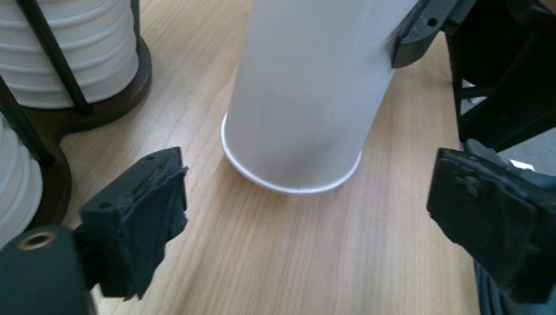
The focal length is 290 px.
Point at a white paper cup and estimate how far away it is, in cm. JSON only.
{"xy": [315, 71], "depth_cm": 11.8}
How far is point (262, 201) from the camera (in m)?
0.195
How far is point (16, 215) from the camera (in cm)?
12.6
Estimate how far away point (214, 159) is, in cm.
19.8
